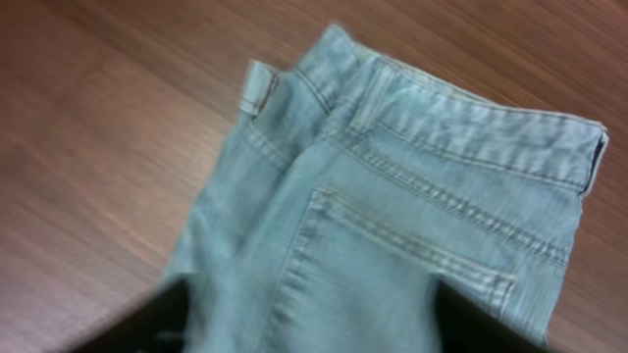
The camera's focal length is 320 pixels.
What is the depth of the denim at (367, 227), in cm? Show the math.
Real span: about 27.2 cm
Endpoints: (213, 171), (557, 297)
Span in the image = sqrt((557 - 213)^2 + (297 - 171)^2) = 366 px
Depth = focal length * real span / span in the image = 320 * 27.2 / 366 = 23.8 cm
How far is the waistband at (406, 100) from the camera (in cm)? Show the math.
Real span: about 24.8 cm
Endpoints: (300, 61), (596, 170)
Span in the image = sqrt((596 - 300)^2 + (170 - 61)^2) = 315 px
Depth = focal length * real span / span in the image = 320 * 24.8 / 315 = 25.2 cm
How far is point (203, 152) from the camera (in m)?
0.23
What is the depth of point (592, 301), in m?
0.24
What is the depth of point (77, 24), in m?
0.23
